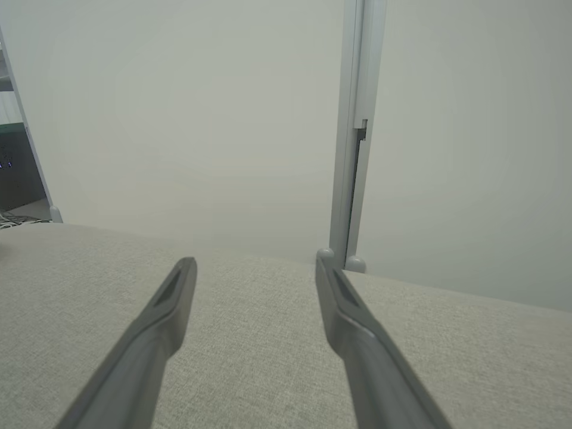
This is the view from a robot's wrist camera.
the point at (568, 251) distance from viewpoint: 50 centimeters.
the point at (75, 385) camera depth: 16 centimeters.
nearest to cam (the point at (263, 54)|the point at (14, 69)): The point at (263, 54).
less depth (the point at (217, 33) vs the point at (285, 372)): The point at (285, 372).
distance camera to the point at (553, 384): 19 centimeters.
